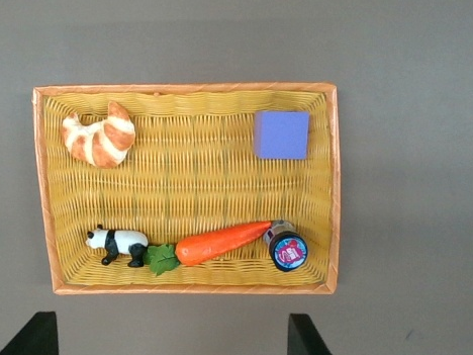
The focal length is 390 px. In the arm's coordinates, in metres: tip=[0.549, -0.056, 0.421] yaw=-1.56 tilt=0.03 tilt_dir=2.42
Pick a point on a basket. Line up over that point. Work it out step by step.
Basket: pixel (190, 178)
Going straight down, the gripper lands at: (196, 199)
Error right in the picture ≈ -0.008 m
Error up in the picture ≈ 0.030 m
Picture right, in the arm's axes = (cos(yaw), sin(yaw)) = (cos(-1.56), sin(-1.56)) = (0.011, -1.000)
Picture up, in the arm's axes = (-sin(yaw), cos(yaw)) = (1.000, 0.011)
Move = error right * picture right + error up * picture up = -0.008 * (0.011, -1.000) + 0.030 * (1.000, 0.011) = (0.030, 0.008) m
Goal = tip + move = (0.549, -0.056) + (0.030, 0.008) = (0.579, -0.048) m
Distance to move = sqrt(0.030^2 + 0.008^2) = 0.031 m
Lined up before the move (within 0.02 m)? 0.031 >= 0.02, so no
